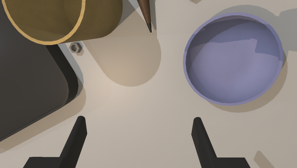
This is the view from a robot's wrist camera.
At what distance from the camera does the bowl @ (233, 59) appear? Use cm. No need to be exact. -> 24 centimetres
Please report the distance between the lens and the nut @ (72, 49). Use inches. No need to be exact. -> 11 inches
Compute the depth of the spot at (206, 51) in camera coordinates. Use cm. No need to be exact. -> 24 centimetres
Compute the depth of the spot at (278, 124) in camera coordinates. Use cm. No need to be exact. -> 25 centimetres
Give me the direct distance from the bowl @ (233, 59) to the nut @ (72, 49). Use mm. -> 201 millimetres
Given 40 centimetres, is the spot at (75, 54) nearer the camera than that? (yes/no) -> yes
